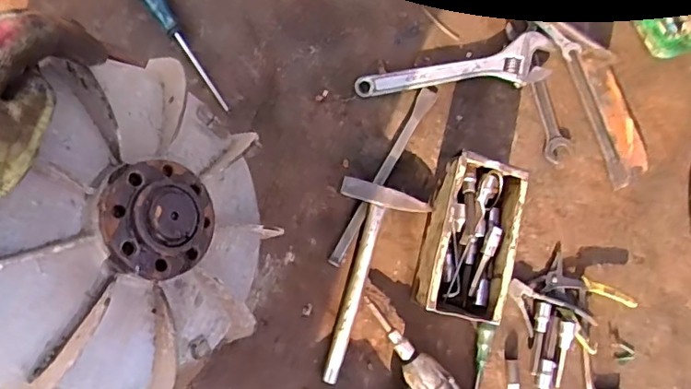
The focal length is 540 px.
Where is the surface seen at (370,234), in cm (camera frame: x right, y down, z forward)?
(3.4, 5.4, 72.7)

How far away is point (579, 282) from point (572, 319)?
54 millimetres

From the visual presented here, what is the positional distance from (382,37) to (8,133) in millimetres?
582

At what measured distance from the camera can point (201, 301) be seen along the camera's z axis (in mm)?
409

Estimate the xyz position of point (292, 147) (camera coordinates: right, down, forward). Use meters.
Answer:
(-0.073, -0.065, 0.745)

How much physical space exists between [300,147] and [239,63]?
0.468 ft

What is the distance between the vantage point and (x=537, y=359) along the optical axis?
75.8cm

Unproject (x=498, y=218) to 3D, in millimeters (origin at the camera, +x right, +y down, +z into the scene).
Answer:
(216, 34, 760)

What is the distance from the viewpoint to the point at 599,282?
30.53 inches

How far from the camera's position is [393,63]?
77.6 cm

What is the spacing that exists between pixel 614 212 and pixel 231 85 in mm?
585

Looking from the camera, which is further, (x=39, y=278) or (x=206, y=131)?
(x=206, y=131)

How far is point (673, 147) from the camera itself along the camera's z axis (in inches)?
32.23

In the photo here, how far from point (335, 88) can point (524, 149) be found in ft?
0.948

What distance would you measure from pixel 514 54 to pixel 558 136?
0.136 metres

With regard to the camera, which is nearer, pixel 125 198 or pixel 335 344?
pixel 125 198

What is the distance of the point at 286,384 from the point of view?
72.7 cm

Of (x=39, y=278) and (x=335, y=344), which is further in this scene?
(x=335, y=344)

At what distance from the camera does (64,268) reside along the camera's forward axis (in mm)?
337

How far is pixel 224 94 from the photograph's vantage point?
2.410 ft

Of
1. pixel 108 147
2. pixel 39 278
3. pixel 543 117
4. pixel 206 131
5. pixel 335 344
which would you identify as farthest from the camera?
pixel 543 117

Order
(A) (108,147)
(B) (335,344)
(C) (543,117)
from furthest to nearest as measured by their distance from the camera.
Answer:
(C) (543,117)
(B) (335,344)
(A) (108,147)

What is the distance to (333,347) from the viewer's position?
2.361ft
